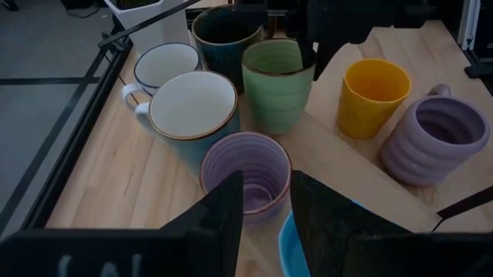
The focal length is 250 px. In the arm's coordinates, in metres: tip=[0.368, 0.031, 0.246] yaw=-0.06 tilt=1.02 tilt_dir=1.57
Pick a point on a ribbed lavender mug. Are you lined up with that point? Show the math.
Ribbed lavender mug: pixel (248, 171)
Spot straight below the gripper: (276, 251)
Gap right in the image ≈ -0.026 m
Gap up in the image ≈ 0.101 m
Image right, in the arm's axes = (cos(yaw), sin(yaw)) = (cos(-0.06), sin(-0.06)) = (0.998, -0.060)
Image up, in the arm's axes = (-sin(yaw), cos(yaw)) = (0.060, 0.998)
Move = gap right · image right + gap up · image up = -0.026 · (0.998, -0.060) + 0.101 · (0.060, 0.998) = (-0.020, 0.102) m
New position = tip + move = (0.368, 0.031) + (-0.020, 0.102) = (0.348, 0.133) m
Distance to move = √((-0.020)² + 0.102²) = 0.104 m
Lined up (within 0.02 m)? 0.104 ≥ 0.02, so no
